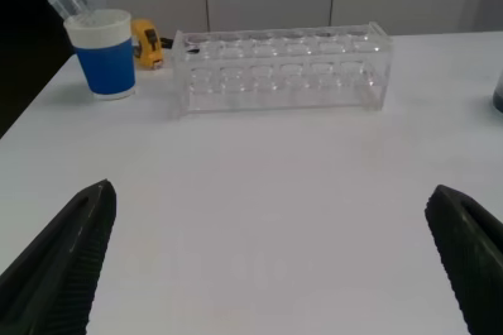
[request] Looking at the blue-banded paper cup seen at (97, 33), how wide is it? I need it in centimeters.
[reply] 6.5 cm
